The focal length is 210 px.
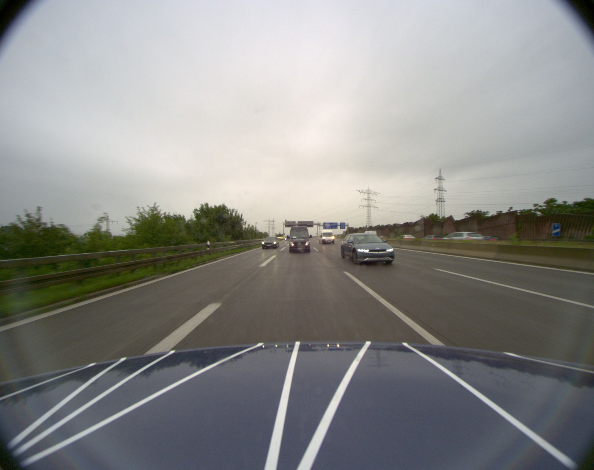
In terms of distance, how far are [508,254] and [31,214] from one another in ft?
91.5

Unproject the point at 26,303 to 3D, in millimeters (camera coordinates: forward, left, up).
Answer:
(5024, 6538, -1581)

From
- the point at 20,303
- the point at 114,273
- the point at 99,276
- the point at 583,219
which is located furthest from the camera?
the point at 583,219

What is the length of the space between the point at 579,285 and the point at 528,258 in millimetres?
4182

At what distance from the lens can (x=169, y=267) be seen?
1072 cm

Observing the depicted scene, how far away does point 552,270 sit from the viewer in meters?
8.26

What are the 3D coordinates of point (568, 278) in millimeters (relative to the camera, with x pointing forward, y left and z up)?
(6984, -9059, -1377)

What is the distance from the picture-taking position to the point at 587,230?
22926 mm

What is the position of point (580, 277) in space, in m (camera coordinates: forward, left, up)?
(6.99, -9.44, -1.35)

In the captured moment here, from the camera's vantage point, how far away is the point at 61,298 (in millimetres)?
5446

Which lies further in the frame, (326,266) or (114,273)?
(326,266)

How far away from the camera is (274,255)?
17.4 m

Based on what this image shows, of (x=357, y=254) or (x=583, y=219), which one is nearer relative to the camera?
(x=357, y=254)

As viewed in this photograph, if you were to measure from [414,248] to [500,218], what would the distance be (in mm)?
25829

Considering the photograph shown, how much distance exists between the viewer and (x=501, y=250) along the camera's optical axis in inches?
427

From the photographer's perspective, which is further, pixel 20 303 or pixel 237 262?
pixel 237 262

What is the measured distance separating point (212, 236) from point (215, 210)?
15.1 feet

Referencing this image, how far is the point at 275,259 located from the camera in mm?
14435

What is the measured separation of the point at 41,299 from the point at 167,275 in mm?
4143

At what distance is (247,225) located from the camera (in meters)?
48.8

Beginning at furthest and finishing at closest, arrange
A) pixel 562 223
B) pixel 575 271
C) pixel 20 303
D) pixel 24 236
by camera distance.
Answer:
pixel 562 223
pixel 24 236
pixel 575 271
pixel 20 303

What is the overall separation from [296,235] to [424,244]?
11.3 metres

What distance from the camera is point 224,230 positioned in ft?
95.9
